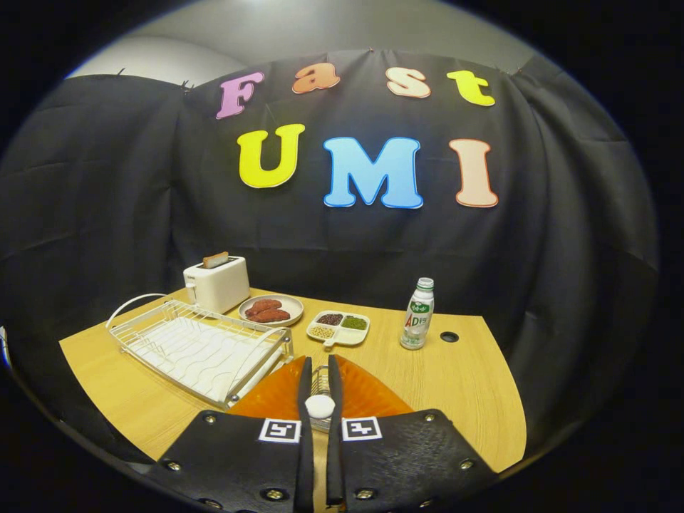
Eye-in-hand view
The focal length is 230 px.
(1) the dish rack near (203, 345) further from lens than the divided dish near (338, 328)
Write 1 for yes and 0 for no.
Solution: 0
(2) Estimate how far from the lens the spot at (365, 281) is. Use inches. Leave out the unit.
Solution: 33
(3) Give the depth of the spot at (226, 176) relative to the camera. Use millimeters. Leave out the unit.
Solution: 841
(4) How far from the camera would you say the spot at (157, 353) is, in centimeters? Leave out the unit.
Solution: 36
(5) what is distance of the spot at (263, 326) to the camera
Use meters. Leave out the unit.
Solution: 0.46
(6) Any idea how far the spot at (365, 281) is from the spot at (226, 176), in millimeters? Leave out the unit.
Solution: 747
